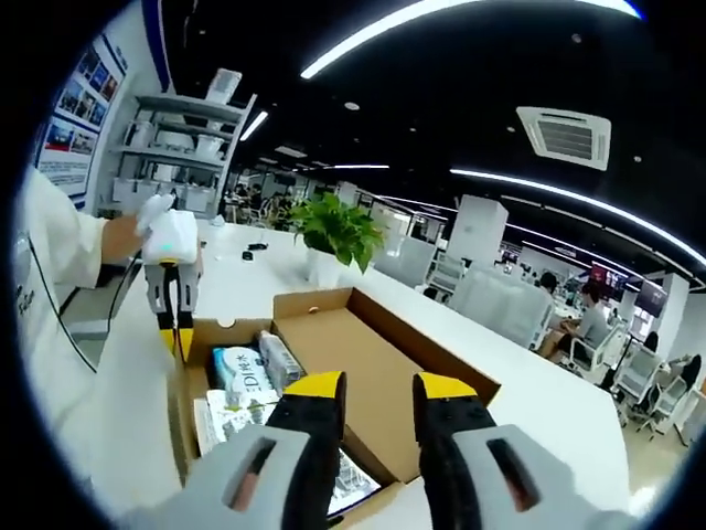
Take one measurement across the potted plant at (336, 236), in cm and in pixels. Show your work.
Real size ≈ 24.2 cm
Endpoints: (309, 248), (373, 222)
Size in pixels = sqrt((373 - 309)^2 + (248 - 222)^2) = 69 px
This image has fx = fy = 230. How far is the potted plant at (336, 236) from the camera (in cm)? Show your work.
Distance from the camera = focal length * real size / size in pixels = 230 * 24.2 / 69 = 80.7 cm
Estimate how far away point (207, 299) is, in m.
0.464
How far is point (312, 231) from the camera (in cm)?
75.3
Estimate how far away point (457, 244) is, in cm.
529.5
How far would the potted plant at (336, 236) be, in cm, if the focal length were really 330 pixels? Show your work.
Distance from the camera = focal length * real size / size in pixels = 330 * 24.2 / 69 = 115.7 cm
